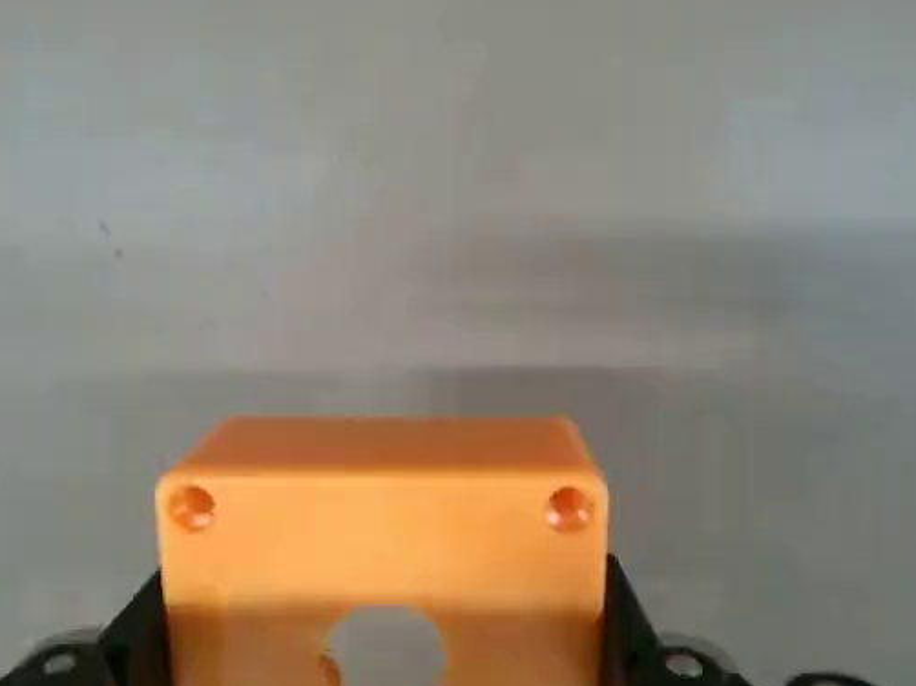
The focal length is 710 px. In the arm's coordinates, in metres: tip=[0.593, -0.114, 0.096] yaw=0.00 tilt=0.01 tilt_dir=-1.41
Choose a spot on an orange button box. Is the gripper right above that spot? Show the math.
Orange button box: at (269, 539)
Going straight down, the gripper lands at: (416, 444)
Error right in the image ≈ -0.019 m
Error up in the image ≈ 0.022 m (as if seen from straight overhead; perspective puts the point's pixel below the landing spot)
Image right, in the arm's axes = (cos(yaw), sin(yaw)) = (cos(0.00), sin(0.00)) = (1.000, 0.000)
Image up, in the arm's axes = (-sin(yaw), cos(yaw)) = (0.000, 1.000)
Move = error right × image right + error up × image up = -0.019 × (1.000, 0.000) + 0.022 × (0.000, 1.000) = (-0.019, 0.022) m
Target = tip + move = (0.593, -0.114) + (-0.019, 0.022) = (0.574, -0.092) m
Distance to move = √((-0.019)² + 0.022²) = 0.029 m
Lined up (within 0.02 m)? 0.029 ≥ 0.02, so no
